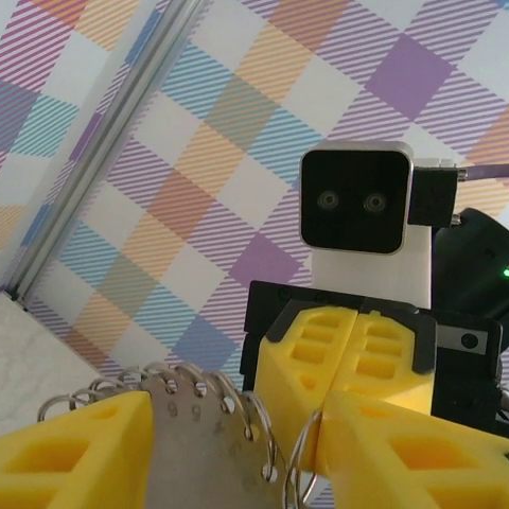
The grey numbered plate at (206,466): still ahead of the fingertips after they advance 1 inch in the direction they face?
No.

